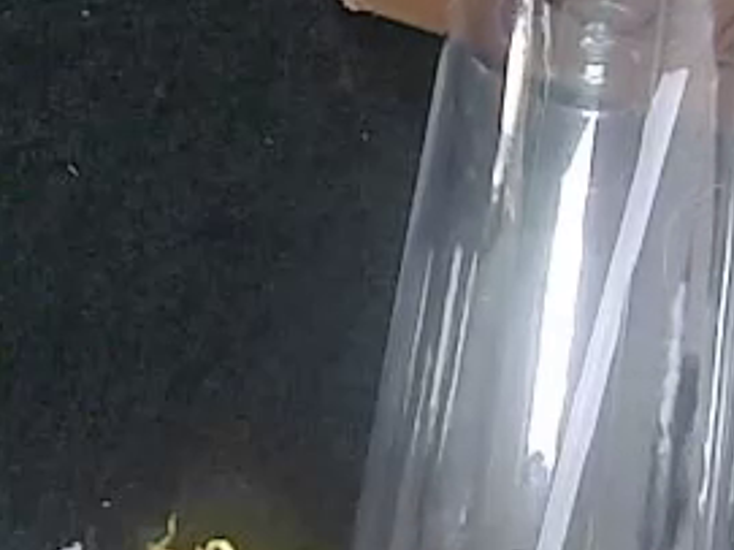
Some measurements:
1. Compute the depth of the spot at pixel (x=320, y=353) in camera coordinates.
Around 17.5 cm.
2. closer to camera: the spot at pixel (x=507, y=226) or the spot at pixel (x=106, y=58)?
The spot at pixel (x=507, y=226).
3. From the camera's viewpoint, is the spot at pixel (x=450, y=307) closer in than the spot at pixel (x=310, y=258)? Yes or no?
Yes.
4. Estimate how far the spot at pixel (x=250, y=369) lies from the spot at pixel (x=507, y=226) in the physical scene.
Around 4.1 cm.
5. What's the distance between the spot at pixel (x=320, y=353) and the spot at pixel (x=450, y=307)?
Around 2.8 cm.
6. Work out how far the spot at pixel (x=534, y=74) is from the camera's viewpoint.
Around 16.5 cm.
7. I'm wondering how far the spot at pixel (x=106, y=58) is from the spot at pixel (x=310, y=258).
Around 4.2 cm.
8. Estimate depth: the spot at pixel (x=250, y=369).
Around 17.1 cm.
